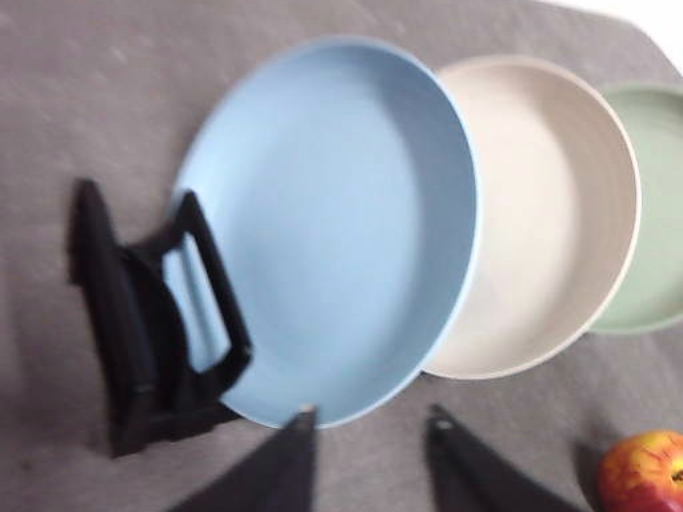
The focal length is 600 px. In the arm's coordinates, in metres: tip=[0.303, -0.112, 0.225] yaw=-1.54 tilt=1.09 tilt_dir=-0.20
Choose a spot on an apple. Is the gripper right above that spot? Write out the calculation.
Apple: at (658, 482)
Going straight down, the gripper lands: below the image
Error right in the image ≈ 0.268 m
Error up in the image ≈ 0.093 m
Image right, in the arm's axes = (cos(yaw), sin(yaw)) = (cos(-1.54), sin(-1.54)) = (0.031, -1.000)
Image up, in the arm's axes = (-sin(yaw), cos(yaw)) = (1.000, 0.031)
Move = error right × image right + error up × image up = 0.268 × (0.031, -1.000) + 0.093 × (1.000, 0.031) = (0.101, -0.265) m
Target = tip + move = (0.303, -0.112) + (0.101, -0.265) = (0.404, -0.377) m
Length of the move = √(0.101² + (-0.265)²) = 0.284 m
Lined up (within 0.02 m)? 0.284 ≥ 0.02, so no
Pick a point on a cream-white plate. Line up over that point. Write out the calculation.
Cream-white plate: at (551, 143)
Going straight down, the gripper lands: below the image
Error right in the image ≈ 0.146 m
Error up in the image ≈ 0.253 m
Image right, in the arm's axes = (cos(yaw), sin(yaw)) = (cos(-1.54), sin(-1.54)) = (0.031, -1.000)
Image up, in the arm's axes = (-sin(yaw), cos(yaw)) = (1.000, 0.031)
Move = error right × image right + error up × image up = 0.146 × (0.031, -1.000) + 0.253 × (1.000, 0.031) = (0.258, -0.138) m
Target = tip + move = (0.303, -0.112) + (0.258, -0.138) = (0.561, -0.250) m
Length of the move = √(0.258² + (-0.138)²) = 0.293 m
Lined up before the move (within 0.02 m)? 0.293 ≥ 0.02, so no
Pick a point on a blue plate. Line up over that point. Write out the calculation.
Blue plate: at (331, 172)
Going straight down, the gripper lands: below the image
Error right in the image ≈ 0.017 m
Error up in the image ≈ 0.209 m
Image right, in the arm's axes = (cos(yaw), sin(yaw)) = (cos(-1.54), sin(-1.54)) = (0.031, -1.000)
Image up, in the arm's axes = (-sin(yaw), cos(yaw)) = (1.000, 0.031)
Move = error right × image right + error up × image up = 0.017 × (0.031, -1.000) + 0.209 × (1.000, 0.031) = (0.210, -0.011) m
Target = tip + move = (0.303, -0.112) + (0.210, -0.011) = (0.513, -0.123) m
Length of the move = √(0.210² + (-0.011)²) = 0.210 m
Lined up before the move (within 0.02 m)? 0.210 ≥ 0.02, so no
